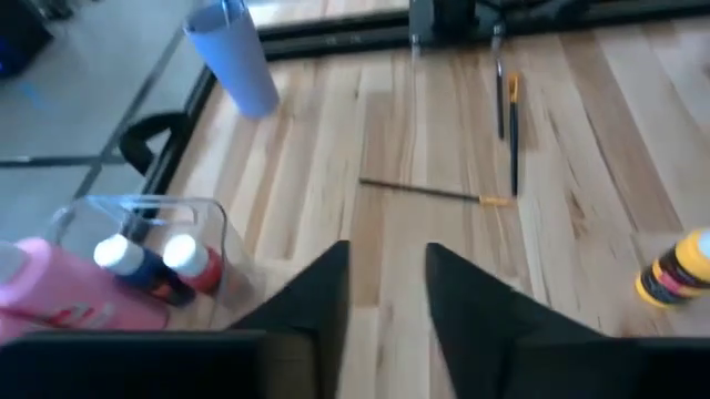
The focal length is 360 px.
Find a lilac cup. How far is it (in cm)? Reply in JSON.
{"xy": [232, 55], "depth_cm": 41.8}
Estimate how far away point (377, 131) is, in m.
0.442
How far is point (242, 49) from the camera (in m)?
0.420
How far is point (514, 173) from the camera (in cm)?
37.0
